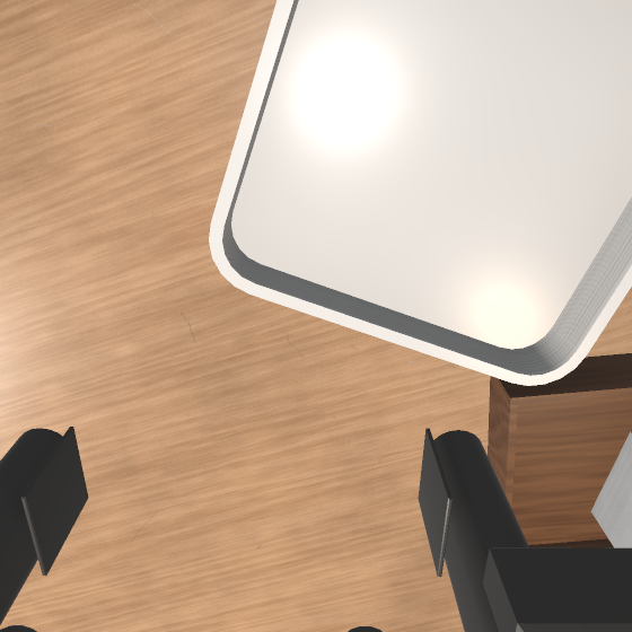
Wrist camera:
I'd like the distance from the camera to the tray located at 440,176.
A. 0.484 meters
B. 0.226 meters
B.

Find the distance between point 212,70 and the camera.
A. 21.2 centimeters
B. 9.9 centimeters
A.

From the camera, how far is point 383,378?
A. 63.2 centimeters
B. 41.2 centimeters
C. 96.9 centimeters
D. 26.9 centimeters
D.

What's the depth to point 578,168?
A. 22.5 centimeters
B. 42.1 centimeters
A.

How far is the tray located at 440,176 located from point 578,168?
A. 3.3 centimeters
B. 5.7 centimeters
B.

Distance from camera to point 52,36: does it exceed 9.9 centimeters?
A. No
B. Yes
B.

